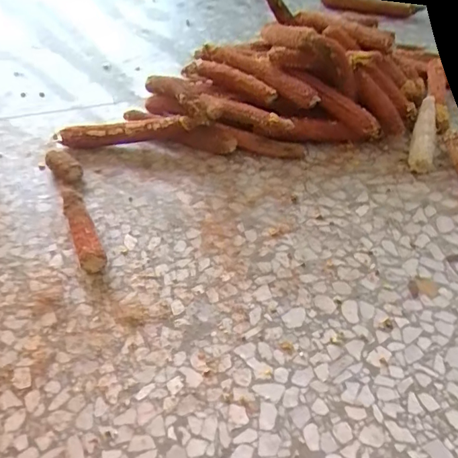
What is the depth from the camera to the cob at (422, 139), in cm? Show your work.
Opposite edges: (428, 94), (419, 173)
True size across the view ≈ 11.8 cm
Size in pixels = sqrt((428 - 419)^2 + (173 - 94)^2) = 80 px
Focal length ≈ 490 px
Depth = focal length * true size / size in pixels = 490 * 11.8 / 80 = 72.3 cm
